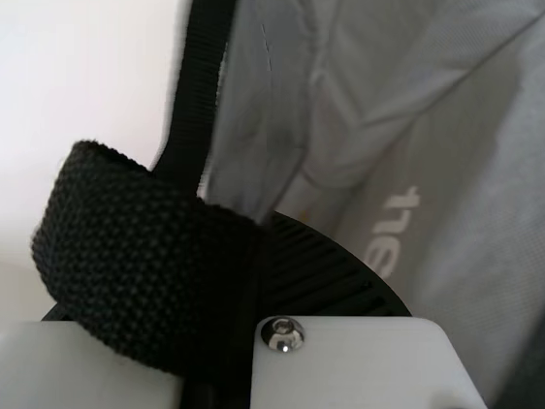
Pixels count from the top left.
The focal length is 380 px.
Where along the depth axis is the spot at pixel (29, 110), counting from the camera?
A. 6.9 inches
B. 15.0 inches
B
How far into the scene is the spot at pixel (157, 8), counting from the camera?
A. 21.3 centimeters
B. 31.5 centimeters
B
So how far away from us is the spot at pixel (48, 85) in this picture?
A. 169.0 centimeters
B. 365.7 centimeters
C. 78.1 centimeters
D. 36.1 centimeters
D
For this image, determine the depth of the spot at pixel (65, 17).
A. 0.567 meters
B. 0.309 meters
B
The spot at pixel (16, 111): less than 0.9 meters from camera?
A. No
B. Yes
B
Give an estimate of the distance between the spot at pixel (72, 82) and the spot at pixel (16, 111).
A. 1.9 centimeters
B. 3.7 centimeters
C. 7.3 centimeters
C
